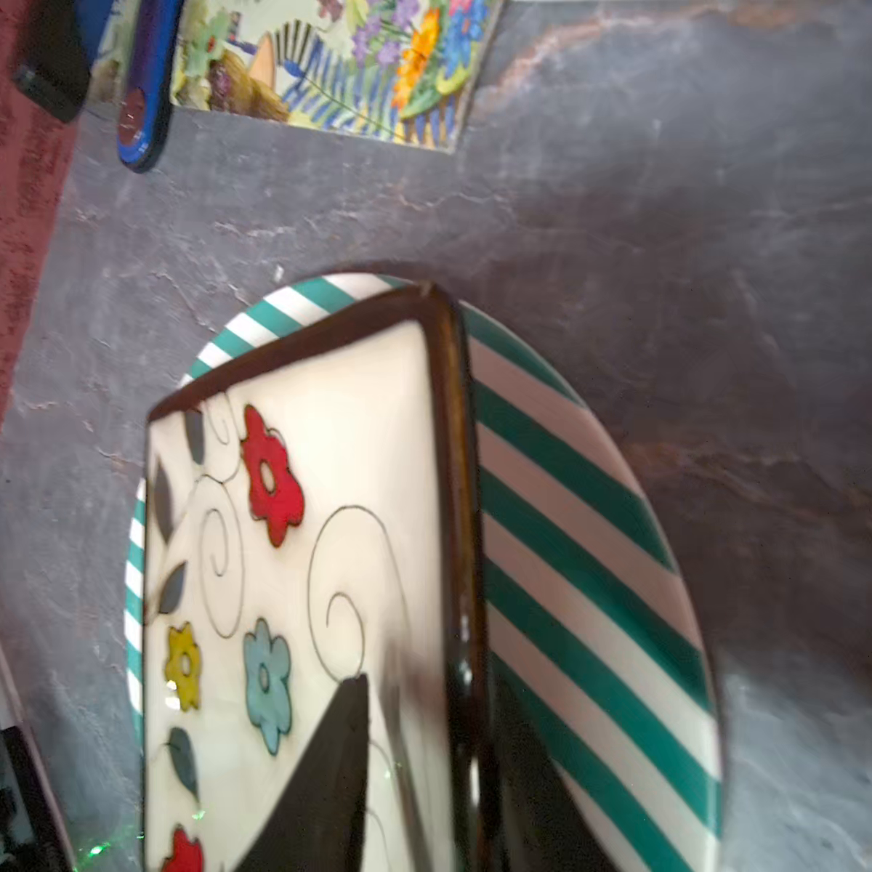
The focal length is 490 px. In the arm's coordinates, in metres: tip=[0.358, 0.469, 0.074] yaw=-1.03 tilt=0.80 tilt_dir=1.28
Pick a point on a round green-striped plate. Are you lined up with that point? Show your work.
Round green-striped plate: at (580, 527)
Spot straight below the gripper: (418, 706)
Error right in the image ≈ 0.018 m
Error up in the image ≈ 0.030 m
Image right, in the arm's axes = (cos(yaw), sin(yaw)) = (cos(-1.03), sin(-1.03)) = (0.515, -0.857)
Image up, in the arm's axes = (-sin(yaw), cos(yaw)) = (0.857, 0.515)
Move = error right × image right + error up × image up = 0.018 × (0.515, -0.857) + 0.030 × (0.857, 0.515) = (0.035, 0.000) m
Target = tip + move = (0.358, 0.469) + (0.035, 0.000) = (0.393, 0.469) m
Length of the move = √(0.035² + 0.000²) = 0.035 m
Lined up (within 0.02 m)? 0.035 ≥ 0.02, so no
